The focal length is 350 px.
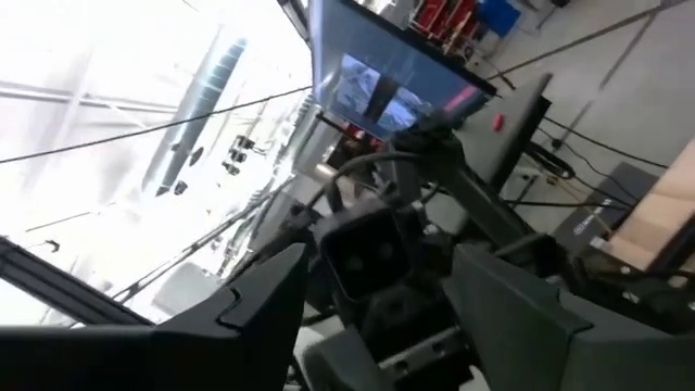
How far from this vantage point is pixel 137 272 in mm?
3600

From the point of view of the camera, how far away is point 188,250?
13.088ft

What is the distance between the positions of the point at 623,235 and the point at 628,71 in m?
2.515

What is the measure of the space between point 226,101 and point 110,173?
1.264 m

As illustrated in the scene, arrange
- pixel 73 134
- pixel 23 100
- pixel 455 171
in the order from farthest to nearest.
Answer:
1. pixel 73 134
2. pixel 23 100
3. pixel 455 171

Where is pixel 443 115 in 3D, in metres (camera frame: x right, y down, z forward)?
(0.231, -0.196, 0.852)

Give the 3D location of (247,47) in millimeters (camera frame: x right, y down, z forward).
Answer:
(-970, -1451, 3424)

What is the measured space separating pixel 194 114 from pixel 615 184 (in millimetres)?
3252

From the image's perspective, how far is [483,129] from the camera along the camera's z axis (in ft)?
3.461

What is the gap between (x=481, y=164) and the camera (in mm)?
922

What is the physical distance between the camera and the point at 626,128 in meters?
2.118

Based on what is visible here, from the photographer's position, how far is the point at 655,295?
1.460ft

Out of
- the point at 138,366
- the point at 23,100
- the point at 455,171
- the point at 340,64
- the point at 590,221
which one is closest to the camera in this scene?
the point at 138,366

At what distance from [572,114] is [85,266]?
14.906ft

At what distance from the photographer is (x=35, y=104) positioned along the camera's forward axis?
7.182 feet

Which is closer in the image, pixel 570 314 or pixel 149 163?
pixel 570 314

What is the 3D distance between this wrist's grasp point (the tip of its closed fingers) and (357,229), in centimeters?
9.5

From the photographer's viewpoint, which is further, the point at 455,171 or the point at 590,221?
the point at 590,221

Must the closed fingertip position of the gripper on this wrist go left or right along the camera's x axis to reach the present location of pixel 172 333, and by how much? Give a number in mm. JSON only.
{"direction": "left", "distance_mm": 31}

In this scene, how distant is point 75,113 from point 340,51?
2536 millimetres

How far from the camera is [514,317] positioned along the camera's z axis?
2.92 inches

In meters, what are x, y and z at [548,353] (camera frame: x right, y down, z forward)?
(0.036, 0.028, 0.064)

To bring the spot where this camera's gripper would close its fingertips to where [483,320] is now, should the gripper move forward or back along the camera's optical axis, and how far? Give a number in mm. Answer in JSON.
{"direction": "back", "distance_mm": 22}

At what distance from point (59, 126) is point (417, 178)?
9.551ft

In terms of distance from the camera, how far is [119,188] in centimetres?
342.4

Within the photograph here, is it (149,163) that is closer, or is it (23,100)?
(23,100)

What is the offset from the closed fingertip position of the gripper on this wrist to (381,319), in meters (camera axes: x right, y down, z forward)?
(0.008, 0.047, 0.082)
